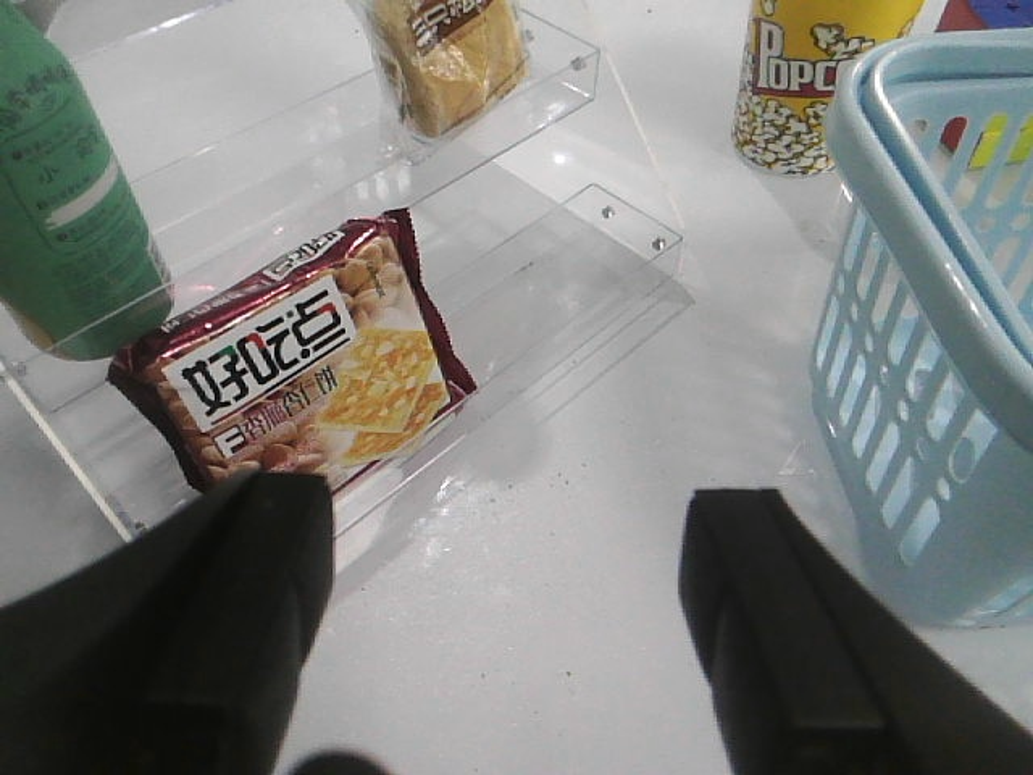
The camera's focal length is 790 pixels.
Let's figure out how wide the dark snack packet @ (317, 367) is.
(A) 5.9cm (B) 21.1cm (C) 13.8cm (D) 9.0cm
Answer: C
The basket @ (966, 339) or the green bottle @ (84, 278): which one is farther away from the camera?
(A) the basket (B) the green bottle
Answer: B
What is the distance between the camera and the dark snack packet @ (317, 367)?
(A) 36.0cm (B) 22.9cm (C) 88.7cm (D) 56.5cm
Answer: A
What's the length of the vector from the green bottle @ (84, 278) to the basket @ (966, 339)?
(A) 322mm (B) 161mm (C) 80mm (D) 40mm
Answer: A
